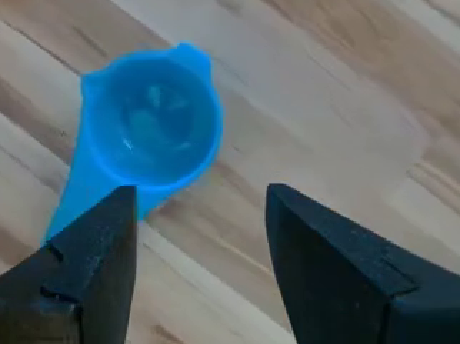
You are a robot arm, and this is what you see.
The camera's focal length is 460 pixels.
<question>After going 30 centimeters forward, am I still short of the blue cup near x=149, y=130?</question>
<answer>no</answer>
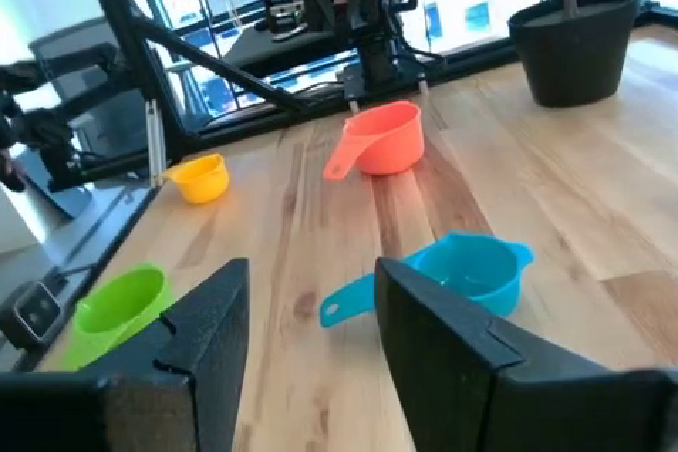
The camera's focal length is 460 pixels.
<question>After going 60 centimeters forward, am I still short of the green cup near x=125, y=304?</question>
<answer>no</answer>
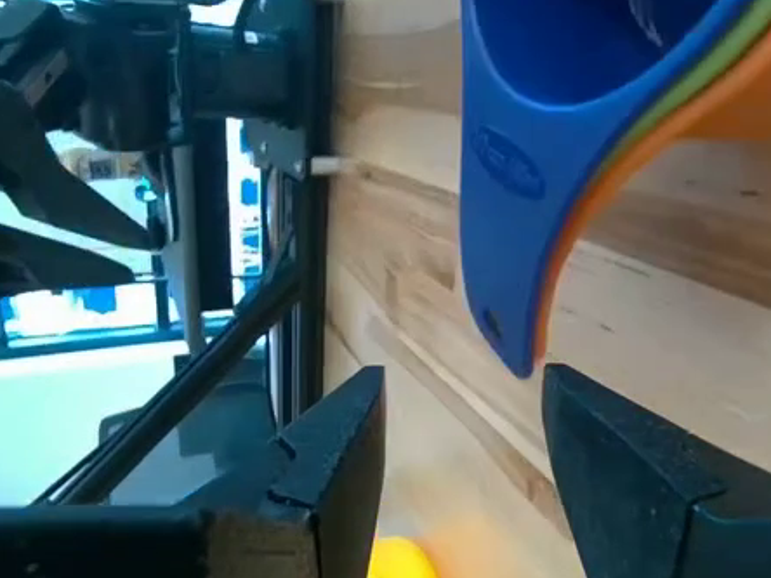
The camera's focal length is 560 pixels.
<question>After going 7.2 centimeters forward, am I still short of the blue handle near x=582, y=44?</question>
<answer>no</answer>
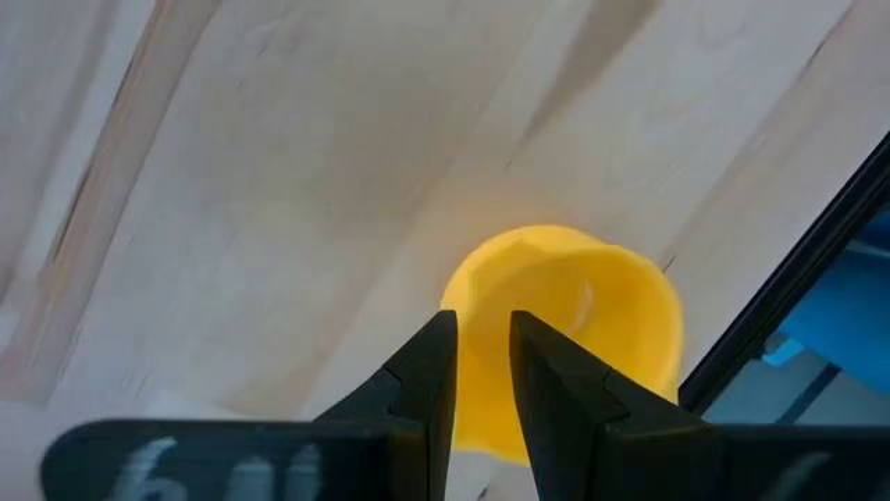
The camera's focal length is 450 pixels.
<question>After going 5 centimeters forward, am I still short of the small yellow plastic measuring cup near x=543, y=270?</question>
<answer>no</answer>
